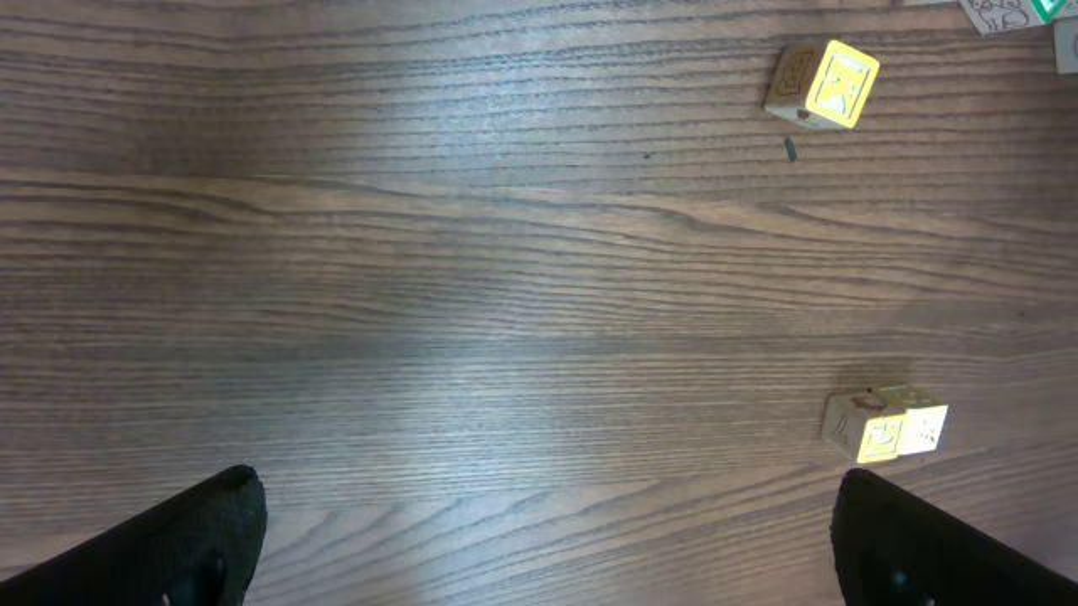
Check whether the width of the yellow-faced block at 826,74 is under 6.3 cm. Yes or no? Yes.
